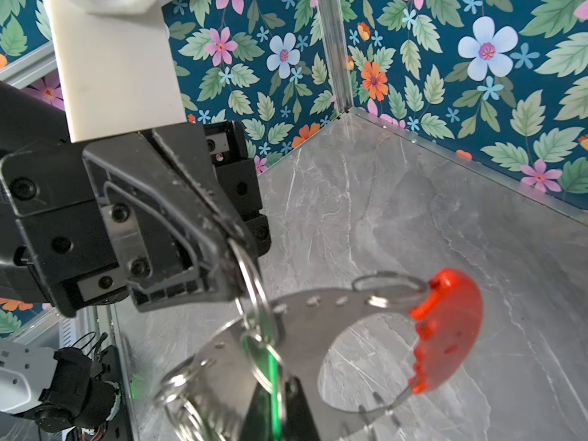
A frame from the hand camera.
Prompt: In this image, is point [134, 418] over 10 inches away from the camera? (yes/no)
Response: Yes

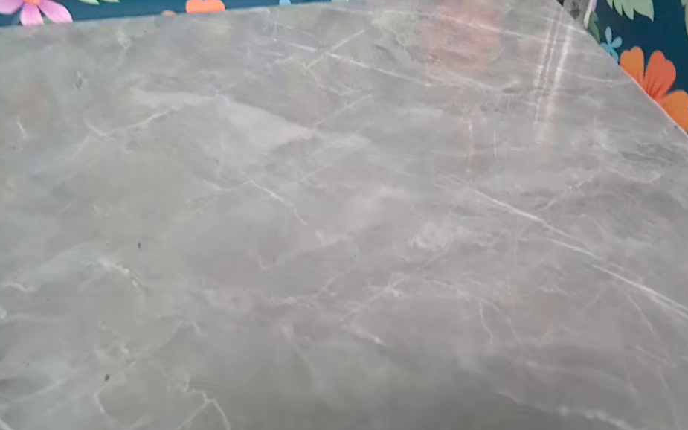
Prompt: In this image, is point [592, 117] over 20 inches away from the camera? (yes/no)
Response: No

